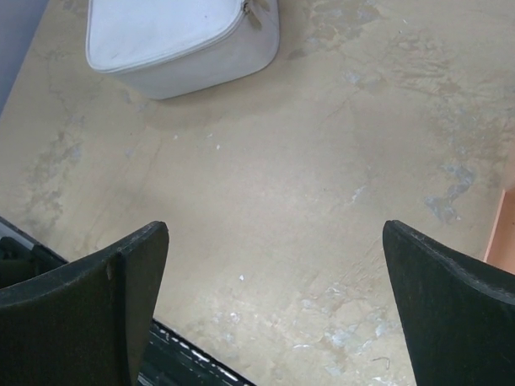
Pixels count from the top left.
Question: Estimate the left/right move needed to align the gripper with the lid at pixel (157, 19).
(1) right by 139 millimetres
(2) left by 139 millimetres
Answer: 2

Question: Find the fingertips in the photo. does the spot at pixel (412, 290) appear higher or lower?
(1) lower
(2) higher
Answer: 1

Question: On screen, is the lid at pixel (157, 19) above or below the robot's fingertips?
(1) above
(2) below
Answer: 1

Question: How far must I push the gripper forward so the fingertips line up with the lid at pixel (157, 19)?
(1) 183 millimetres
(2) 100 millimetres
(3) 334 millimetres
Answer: 3

